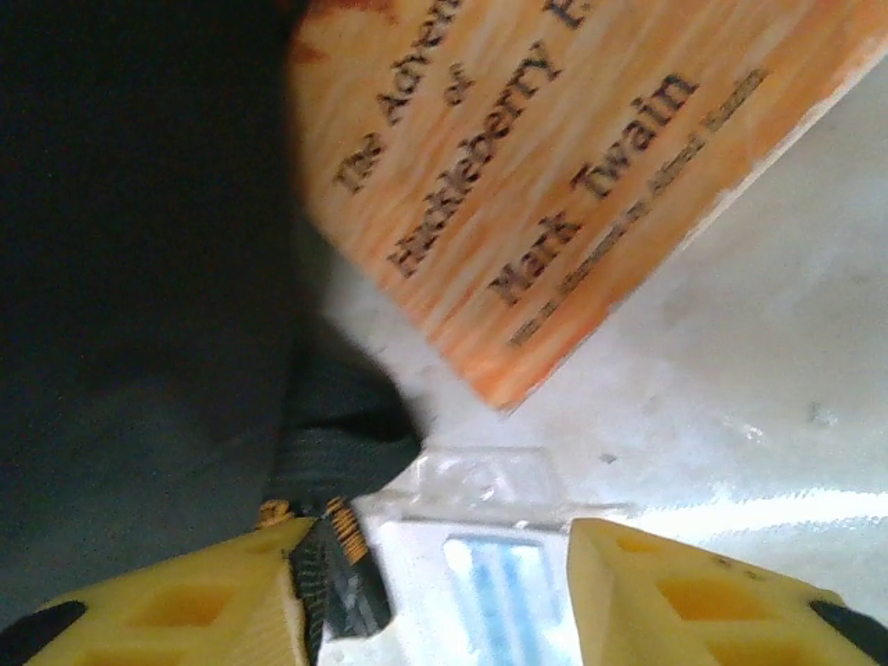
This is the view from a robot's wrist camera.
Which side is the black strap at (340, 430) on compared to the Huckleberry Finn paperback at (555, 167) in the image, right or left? left
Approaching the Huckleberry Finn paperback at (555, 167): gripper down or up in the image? up
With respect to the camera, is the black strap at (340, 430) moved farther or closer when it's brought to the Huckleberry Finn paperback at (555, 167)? closer
